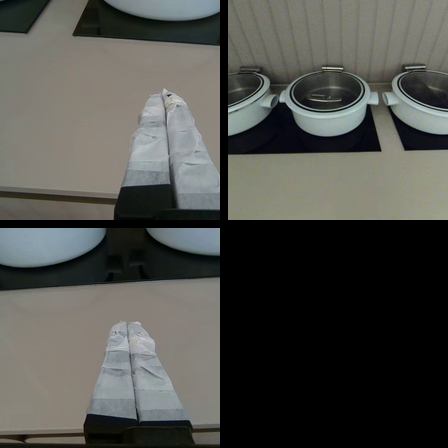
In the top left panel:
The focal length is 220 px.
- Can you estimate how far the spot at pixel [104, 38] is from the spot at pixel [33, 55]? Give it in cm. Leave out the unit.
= 11.9
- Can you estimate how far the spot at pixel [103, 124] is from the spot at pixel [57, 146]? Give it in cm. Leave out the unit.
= 5.9
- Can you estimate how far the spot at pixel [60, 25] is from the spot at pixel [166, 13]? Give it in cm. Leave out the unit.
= 19.4
